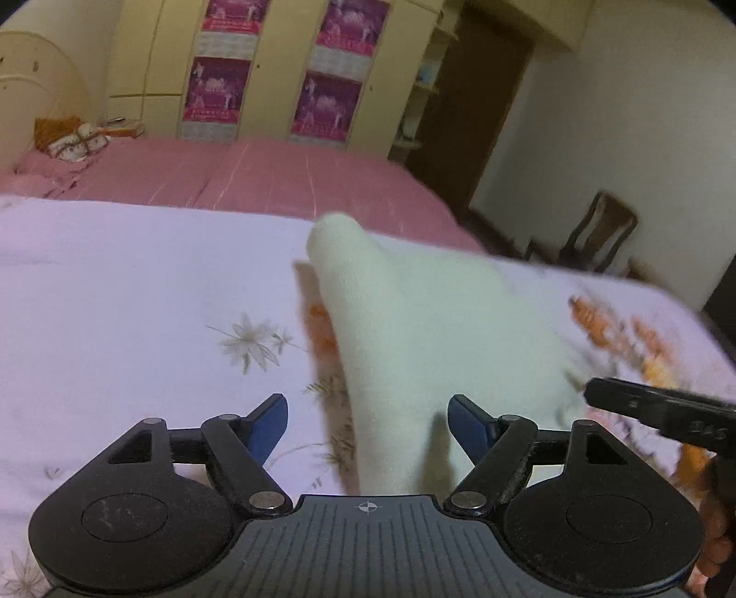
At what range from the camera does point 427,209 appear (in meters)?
1.45

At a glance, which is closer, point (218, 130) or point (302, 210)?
point (302, 210)

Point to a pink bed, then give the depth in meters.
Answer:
(258, 175), 1.196 meters

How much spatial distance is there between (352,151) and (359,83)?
1.525 ft

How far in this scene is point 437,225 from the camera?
52.72 inches

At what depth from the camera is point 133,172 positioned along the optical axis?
1.05 m

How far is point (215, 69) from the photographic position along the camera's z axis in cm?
142.9

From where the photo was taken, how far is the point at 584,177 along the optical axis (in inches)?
81.87

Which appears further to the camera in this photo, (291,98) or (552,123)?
(552,123)

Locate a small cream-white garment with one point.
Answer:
(428,331)

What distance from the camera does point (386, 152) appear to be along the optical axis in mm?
2124

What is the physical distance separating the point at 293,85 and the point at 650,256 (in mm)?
2426

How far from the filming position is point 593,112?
6.163ft

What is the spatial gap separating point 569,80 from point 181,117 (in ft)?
9.52

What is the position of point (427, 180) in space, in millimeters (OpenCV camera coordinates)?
(511, -1225, 2755)

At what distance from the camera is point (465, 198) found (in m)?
2.99

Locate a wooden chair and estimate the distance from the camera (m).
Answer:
(598, 234), 1.965 m

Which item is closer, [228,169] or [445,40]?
[228,169]

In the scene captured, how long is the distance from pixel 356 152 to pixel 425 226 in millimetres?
1111

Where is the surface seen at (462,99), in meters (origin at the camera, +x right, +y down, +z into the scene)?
(0.769, -1.820, 2.316)

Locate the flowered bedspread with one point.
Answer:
[138, 294]
